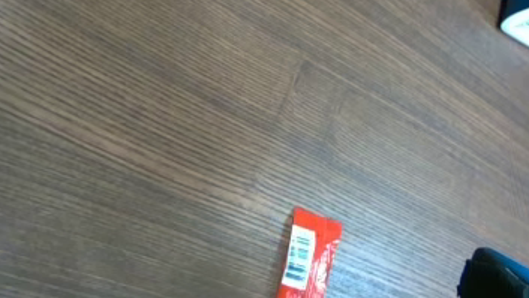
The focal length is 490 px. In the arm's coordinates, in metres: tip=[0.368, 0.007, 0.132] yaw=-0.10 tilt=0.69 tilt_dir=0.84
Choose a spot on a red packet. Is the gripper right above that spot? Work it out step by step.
Red packet: at (316, 231)
Where the gripper would land: (81, 198)
Error right in the picture ≈ 0.135 m
Error up in the picture ≈ -0.024 m
Picture right, in the arm's axes = (cos(yaw), sin(yaw)) = (cos(-0.10), sin(-0.10)) = (0.995, -0.100)
Picture up, in the arm's axes = (-sin(yaw), cos(yaw)) = (0.100, 0.995)
Move = error right × picture right + error up × picture up = 0.135 × (0.995, -0.100) + (-0.024) × (0.100, 0.995) = (0.132, -0.037) m
Target = tip + move = (0.368, 0.007) + (0.132, -0.037) = (0.500, -0.030) m
Length of the move = √(0.132² + (-0.037)²) = 0.137 m
Lined up (within 0.02 m)? 0.137 ≥ 0.02, so no
